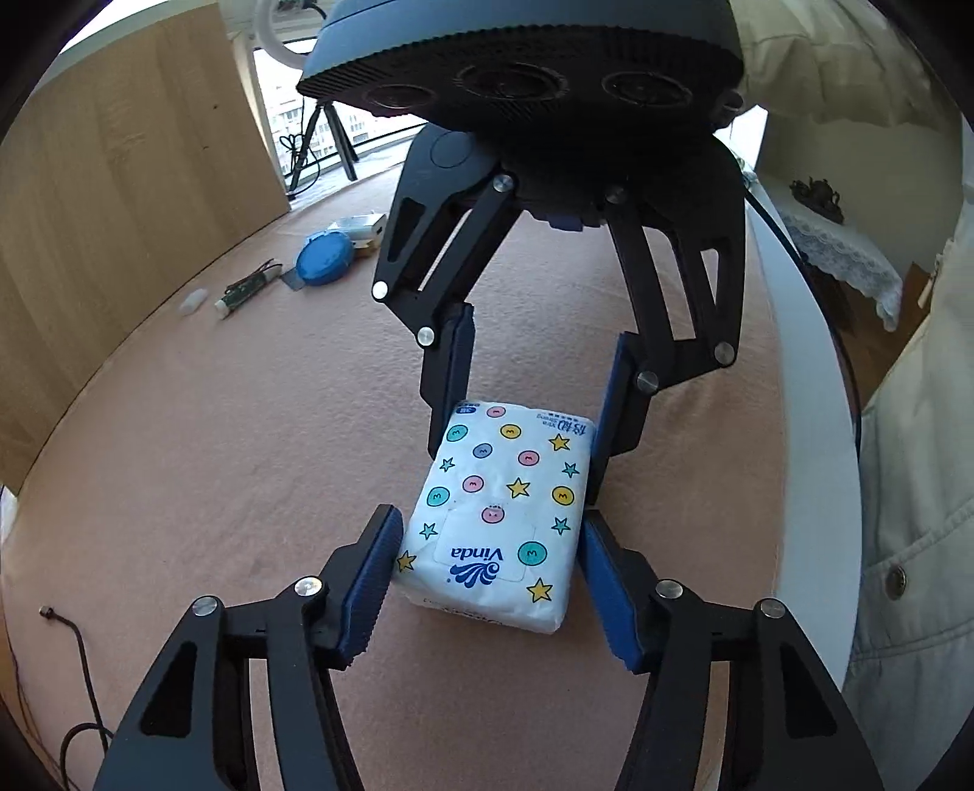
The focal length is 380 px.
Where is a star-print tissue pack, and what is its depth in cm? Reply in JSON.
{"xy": [492, 533], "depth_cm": 10.2}
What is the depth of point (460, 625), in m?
0.11
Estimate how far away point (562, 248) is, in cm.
26.2
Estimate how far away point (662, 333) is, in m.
0.10
